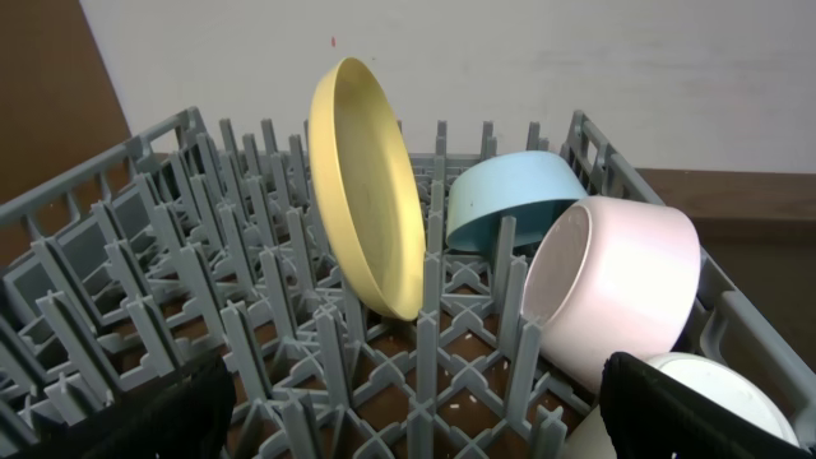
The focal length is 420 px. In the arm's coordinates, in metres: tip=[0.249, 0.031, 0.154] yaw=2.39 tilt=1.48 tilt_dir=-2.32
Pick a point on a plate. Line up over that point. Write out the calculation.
Plate: at (370, 203)
Spot straight below the gripper: below the picture
Error right in the picture ≈ -0.035 m
Error up in the picture ≈ 0.228 m
Picture right, in the arm's axes = (cos(yaw), sin(yaw)) = (cos(2.39), sin(2.39)) = (-0.731, 0.683)
Picture up, in the arm's axes = (-sin(yaw), cos(yaw)) = (-0.683, -0.731)
Move = error right · picture right + error up · picture up = -0.035 · (-0.731, 0.683) + 0.228 · (-0.683, -0.731) = (-0.130, -0.191) m
New position = tip + move = (0.249, 0.031) + (-0.130, -0.191) = (0.119, -0.160) m
Length of the move = √((-0.130)² + (-0.191)²) = 0.231 m
Lined up to begin with (within 0.02 m)? 0.231 ≥ 0.02, so no
